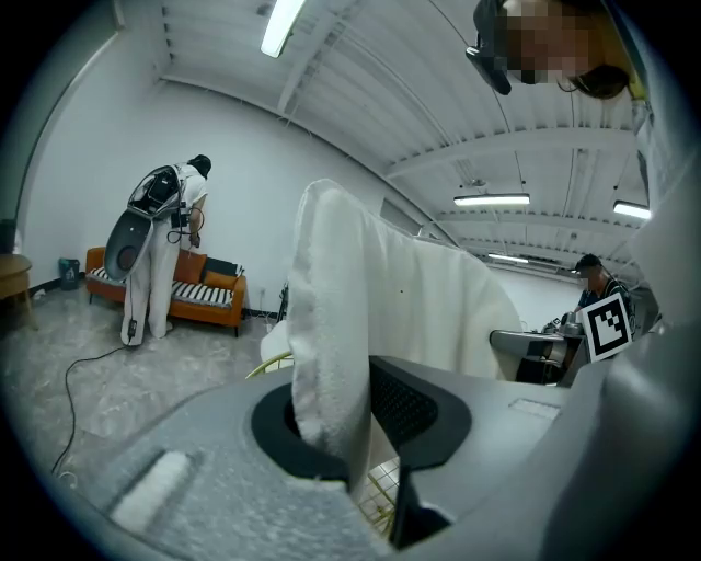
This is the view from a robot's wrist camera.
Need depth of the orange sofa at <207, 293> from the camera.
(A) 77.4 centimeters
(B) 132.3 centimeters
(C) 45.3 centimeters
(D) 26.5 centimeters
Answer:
(B)
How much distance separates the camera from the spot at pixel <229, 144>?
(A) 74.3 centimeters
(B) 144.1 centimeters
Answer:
(B)
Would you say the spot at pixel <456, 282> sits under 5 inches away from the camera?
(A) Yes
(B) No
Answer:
(B)
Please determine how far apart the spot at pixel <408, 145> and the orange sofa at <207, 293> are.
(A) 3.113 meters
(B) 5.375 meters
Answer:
(A)
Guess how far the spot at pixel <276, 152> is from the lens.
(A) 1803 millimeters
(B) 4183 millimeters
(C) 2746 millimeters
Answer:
(A)
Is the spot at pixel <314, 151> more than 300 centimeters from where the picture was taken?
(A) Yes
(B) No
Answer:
(B)
